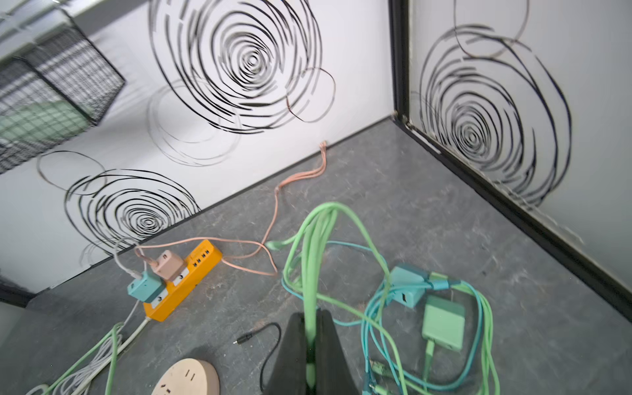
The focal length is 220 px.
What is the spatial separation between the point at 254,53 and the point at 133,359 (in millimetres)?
591

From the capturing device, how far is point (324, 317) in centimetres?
8.6

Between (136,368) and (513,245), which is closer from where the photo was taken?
(513,245)

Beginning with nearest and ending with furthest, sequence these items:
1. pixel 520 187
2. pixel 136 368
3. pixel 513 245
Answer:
pixel 513 245, pixel 520 187, pixel 136 368

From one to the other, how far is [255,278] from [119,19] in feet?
1.576

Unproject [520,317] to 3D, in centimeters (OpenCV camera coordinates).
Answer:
(24.8, 13.3, 25.8)

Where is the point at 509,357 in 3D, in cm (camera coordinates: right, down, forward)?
(22.0, 16.6, 24.2)

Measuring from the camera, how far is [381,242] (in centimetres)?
37.4

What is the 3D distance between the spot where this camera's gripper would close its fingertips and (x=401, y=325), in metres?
0.260

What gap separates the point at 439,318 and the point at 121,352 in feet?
1.800

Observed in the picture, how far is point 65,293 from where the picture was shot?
0.588m

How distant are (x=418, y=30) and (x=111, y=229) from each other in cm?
88.9

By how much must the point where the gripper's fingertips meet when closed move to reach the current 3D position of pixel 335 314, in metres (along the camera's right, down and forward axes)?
(0.041, 0.116, 0.235)

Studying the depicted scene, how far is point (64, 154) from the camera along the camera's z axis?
48.3 cm

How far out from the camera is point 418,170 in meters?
0.438

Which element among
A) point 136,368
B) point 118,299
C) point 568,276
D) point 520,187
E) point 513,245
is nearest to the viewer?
point 568,276

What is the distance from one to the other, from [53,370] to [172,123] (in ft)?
1.742

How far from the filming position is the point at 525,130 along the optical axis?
0.318 meters

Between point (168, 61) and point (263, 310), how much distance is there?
46.9 centimetres

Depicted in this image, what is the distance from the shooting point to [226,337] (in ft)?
1.196

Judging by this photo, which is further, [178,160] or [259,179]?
[259,179]

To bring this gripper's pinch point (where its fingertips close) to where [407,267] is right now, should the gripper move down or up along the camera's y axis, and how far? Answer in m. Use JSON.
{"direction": "down", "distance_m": 0.046}

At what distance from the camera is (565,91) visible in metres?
0.257

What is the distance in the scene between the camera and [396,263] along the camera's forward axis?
343 mm

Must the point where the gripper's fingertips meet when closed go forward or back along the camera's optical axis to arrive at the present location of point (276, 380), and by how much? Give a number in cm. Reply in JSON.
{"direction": "back", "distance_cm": 3.5}

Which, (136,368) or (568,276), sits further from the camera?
(136,368)

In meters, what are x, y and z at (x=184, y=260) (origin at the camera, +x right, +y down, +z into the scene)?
(-0.256, 0.126, 0.457)
